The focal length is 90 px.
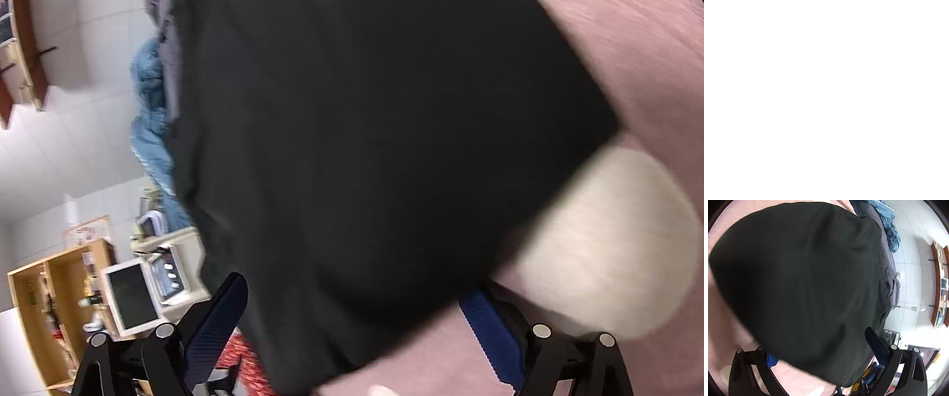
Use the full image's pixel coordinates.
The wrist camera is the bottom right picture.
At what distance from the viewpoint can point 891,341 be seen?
1.026 m

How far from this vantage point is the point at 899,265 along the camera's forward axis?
966 mm

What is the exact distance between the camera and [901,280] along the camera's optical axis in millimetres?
1018

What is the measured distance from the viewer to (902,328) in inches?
46.42

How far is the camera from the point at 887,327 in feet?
4.644

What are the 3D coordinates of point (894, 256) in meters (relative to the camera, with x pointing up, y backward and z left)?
(0.665, -0.968, -0.955)

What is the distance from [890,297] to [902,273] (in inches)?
27.43

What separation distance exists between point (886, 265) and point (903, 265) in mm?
649

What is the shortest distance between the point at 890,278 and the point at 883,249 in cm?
27.4

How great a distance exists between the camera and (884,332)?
1.276 m

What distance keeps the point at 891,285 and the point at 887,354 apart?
2.587ft

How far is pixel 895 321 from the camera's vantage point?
128.4 cm

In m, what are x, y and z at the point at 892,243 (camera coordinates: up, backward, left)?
(0.770, -0.817, -0.842)

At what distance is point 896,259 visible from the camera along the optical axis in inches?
38.39

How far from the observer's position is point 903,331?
116.7cm

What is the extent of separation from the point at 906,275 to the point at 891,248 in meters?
0.422

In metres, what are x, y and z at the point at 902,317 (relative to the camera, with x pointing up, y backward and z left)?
(-0.245, -1.167, -1.212)
